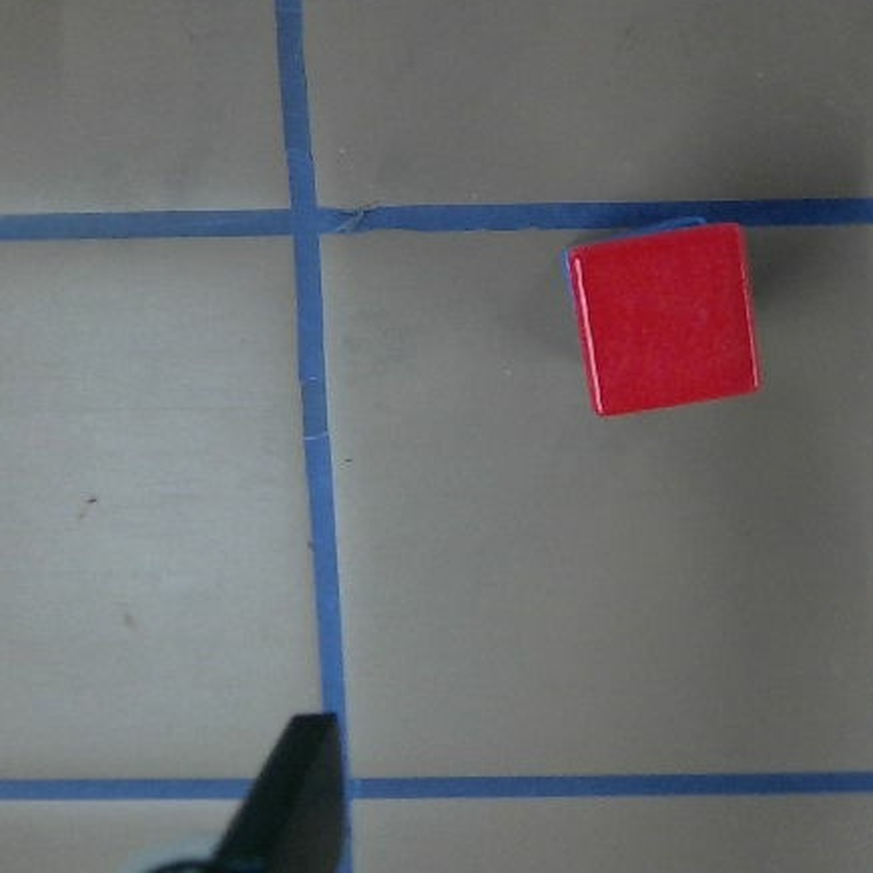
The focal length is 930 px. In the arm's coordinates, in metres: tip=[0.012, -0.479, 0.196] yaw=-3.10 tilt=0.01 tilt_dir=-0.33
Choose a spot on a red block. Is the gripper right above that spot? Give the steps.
Red block: at (663, 296)
Spot straight below the gripper: (587, 478)
Gap right in the image ≈ 0.025 m
Gap up in the image ≈ 0.073 m
Image right, in the arm's axes = (cos(yaw), sin(yaw)) = (cos(-3.10), sin(-3.10)) = (-0.999, -0.042)
Image up, in the arm's axes = (-sin(yaw), cos(yaw)) = (0.042, -0.999)
Move = gap right × image right + gap up × image up = 0.025 × (-0.999, -0.042) + 0.073 × (0.042, -0.999) = (-0.022, -0.074) m
New position = tip + move = (0.012, -0.479) + (-0.022, -0.074) = (-0.010, -0.553) m
Distance to move = √((-0.022)² + (-0.074)²) = 0.077 m
Lined up (within 0.02 m)? 0.077 ≥ 0.02, so no
